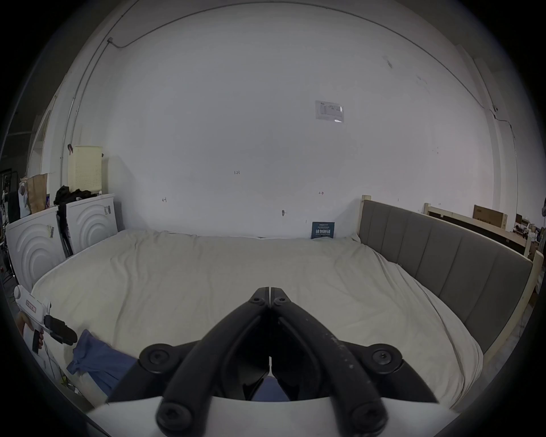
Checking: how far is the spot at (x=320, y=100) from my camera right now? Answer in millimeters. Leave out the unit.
965
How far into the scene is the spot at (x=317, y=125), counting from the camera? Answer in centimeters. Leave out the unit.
101.4
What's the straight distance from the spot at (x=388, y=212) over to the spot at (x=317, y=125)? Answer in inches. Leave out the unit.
29.7
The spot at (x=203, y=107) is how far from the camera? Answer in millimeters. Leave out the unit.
972
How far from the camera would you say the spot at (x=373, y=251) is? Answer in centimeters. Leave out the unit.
81.4
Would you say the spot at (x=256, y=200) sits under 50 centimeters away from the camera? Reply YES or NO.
NO
